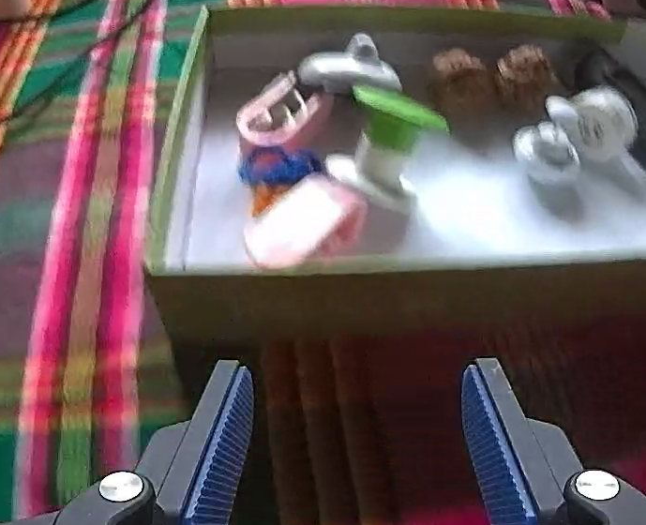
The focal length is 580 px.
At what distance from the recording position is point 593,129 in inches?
8.04

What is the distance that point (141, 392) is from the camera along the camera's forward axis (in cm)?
16.0

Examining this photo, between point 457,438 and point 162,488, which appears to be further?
point 457,438

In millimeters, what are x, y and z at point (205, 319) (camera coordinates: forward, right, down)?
(158, -33, 16)

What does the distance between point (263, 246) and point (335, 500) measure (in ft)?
0.23

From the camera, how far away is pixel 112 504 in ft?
0.25

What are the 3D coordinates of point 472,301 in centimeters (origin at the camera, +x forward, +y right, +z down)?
(15.6, 4.1, 1.1)

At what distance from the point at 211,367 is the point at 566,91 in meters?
0.21

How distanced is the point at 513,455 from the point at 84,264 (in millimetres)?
155

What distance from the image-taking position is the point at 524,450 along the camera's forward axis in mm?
86

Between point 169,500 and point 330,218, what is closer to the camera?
point 169,500

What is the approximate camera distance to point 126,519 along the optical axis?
2.89 inches

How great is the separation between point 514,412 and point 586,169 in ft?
0.52

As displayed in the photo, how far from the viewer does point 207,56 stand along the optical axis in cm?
23.5

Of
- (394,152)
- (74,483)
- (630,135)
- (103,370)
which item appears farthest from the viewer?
(630,135)

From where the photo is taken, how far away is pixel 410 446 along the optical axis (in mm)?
151

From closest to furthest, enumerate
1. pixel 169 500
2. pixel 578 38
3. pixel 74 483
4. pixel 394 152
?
1. pixel 169 500
2. pixel 74 483
3. pixel 394 152
4. pixel 578 38

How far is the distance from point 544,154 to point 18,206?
207 mm

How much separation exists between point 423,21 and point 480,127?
2.18 inches

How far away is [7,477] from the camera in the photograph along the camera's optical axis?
141 mm

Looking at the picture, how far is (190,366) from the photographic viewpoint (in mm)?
165

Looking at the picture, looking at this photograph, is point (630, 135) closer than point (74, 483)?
No

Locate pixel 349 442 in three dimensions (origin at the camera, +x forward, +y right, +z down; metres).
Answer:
(0.152, 0.007, 0.049)
